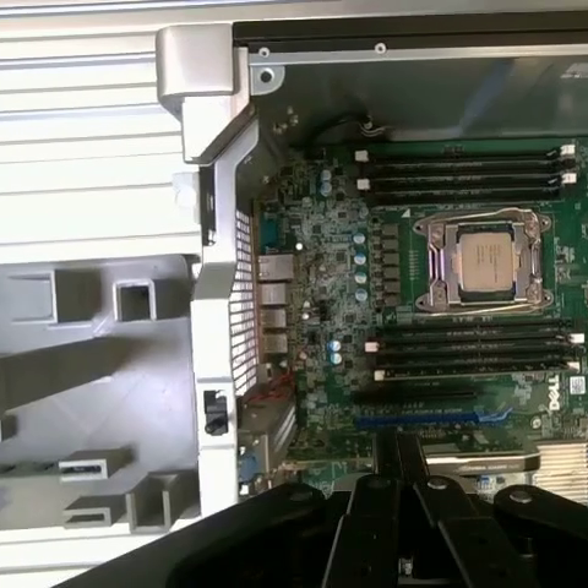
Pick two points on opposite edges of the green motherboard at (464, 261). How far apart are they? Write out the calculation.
Real size ≈ 23.4 cm
Endpoints: (463, 141), (466, 476)
Apparent size = √((466 − 463)² + (476 − 141)²) = 335 px
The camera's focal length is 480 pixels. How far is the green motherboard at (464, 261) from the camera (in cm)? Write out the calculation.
Depth = focal length × real size / apparent size = 480 × 23.4 / 335 = 33.5 cm
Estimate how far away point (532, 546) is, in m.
0.10
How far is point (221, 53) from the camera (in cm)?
20.7
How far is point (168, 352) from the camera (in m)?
0.37
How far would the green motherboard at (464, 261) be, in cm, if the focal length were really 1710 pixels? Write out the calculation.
Depth = focal length × real size / apparent size = 1710 × 23.4 / 335 = 119.4 cm
